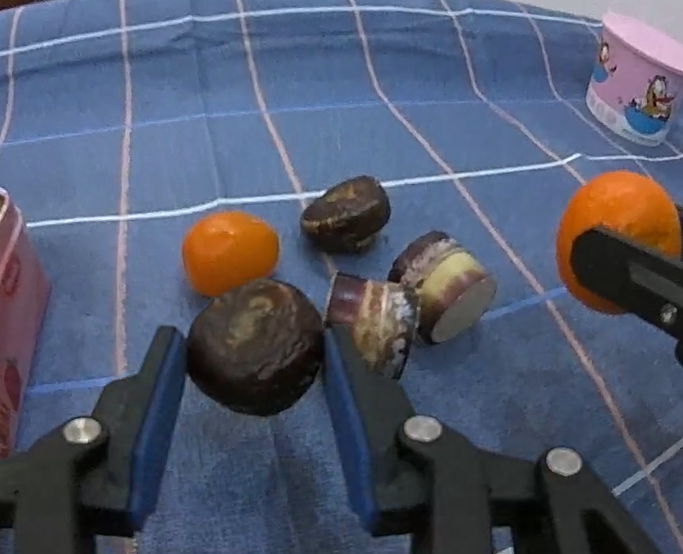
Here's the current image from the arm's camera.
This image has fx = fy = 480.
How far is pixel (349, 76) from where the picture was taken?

Its depth is about 33 centimetres.

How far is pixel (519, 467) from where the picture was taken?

Its depth is about 8 centimetres.

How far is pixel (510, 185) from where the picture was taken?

Its depth is about 26 centimetres.

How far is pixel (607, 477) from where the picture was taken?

Its depth is about 15 centimetres.

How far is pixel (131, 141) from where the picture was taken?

Its depth is about 25 centimetres.

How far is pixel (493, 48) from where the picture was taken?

Its depth is about 36 centimetres.

